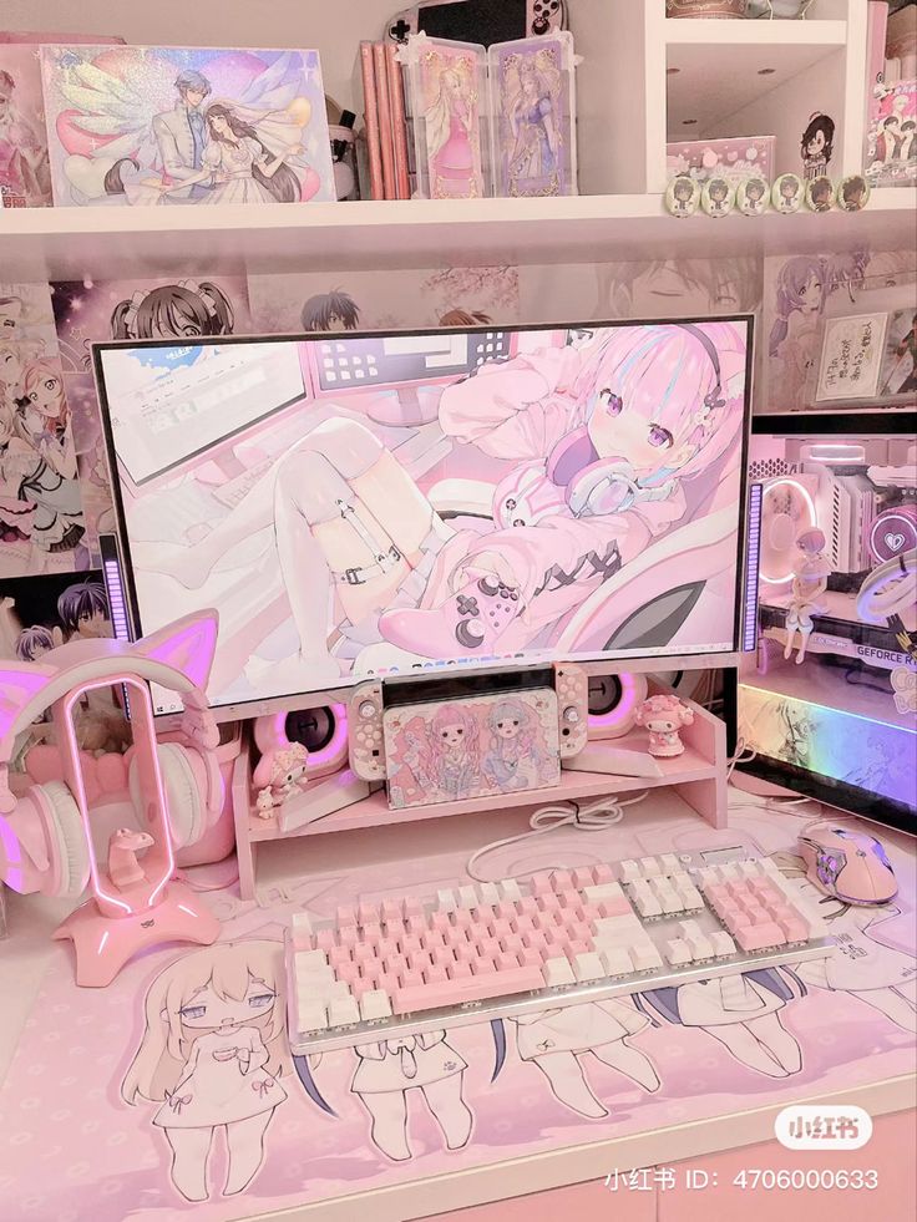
Between the white cable at pixel [558, 821] and the surface at [725, 42], what's closest to the camera? -> The surface at [725, 42].
what is distance of the pink keyboard at pixel [538, 943] to the camera
Roughly is fine. -> 95 centimeters.
Determine whether the computer monitor at pixel [434, 496] is positioned at a distance of less than 50 centimeters from the camera. -> No.
